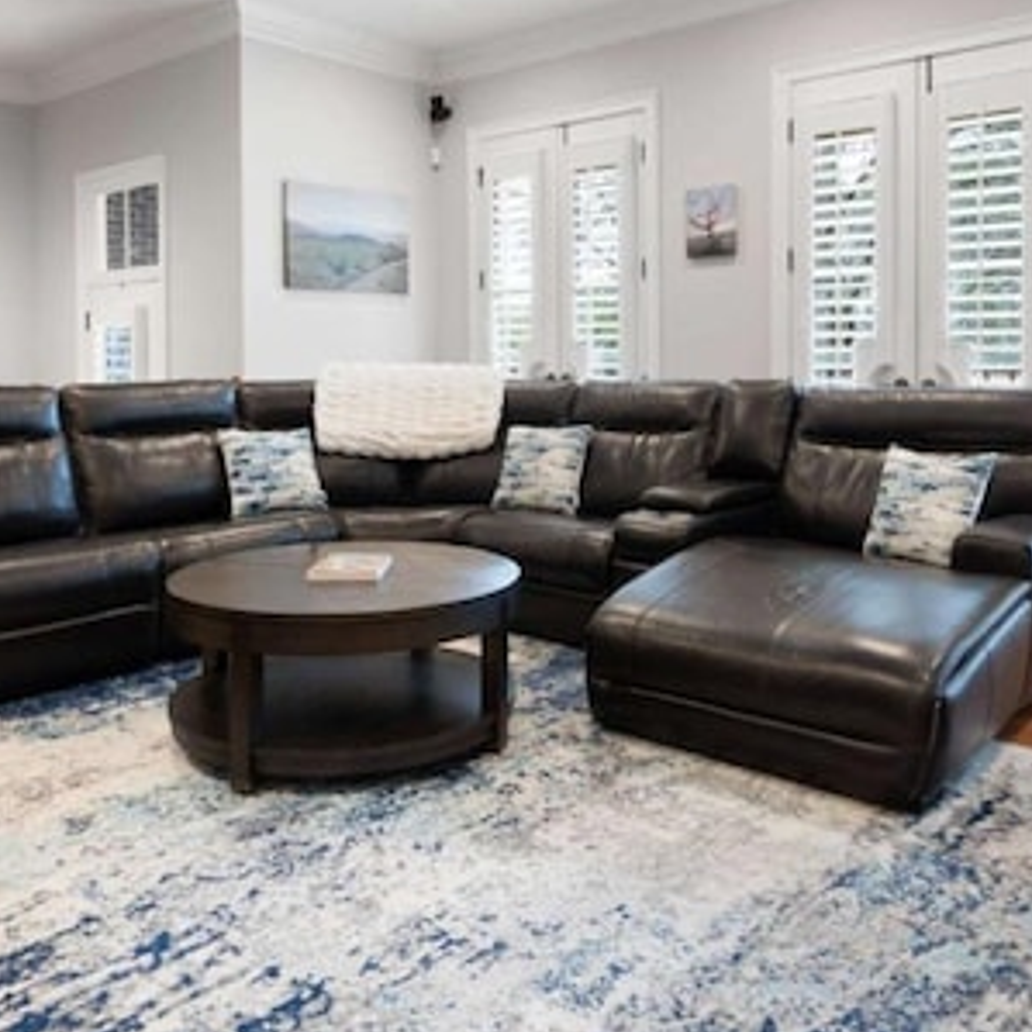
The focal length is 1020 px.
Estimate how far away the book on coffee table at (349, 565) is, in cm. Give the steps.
Edges: (308, 567), (391, 567)
Actual size ≈ 23.4 cm
Size in pixels = 391 - 308 = 83 px
Distance from the camera = focal length * actual size / size in pixels = 1020 * 23.4 / 83 = 287.6 cm
